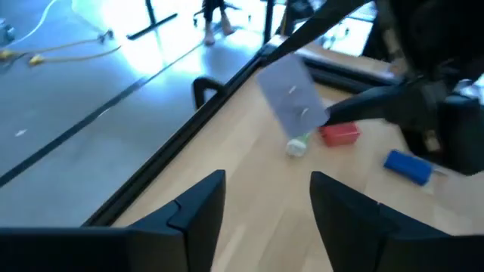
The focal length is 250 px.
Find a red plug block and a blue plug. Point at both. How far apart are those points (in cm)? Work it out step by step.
Red plug block: at (340, 134), depth ~ 41.3 cm
Blue plug: at (412, 167), depth ~ 37.6 cm
Gap across the image ~ 11.0 cm
Depth gap = 41.3 - 37.6 = 3.7 cm
Straight-line distance = sqrt(gap across the image**2 + depth gap**2) = sqrt(11.0**2 + 3.7**2) = 11.6 cm
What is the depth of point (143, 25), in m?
2.635
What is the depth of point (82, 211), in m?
1.198
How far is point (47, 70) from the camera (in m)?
2.028
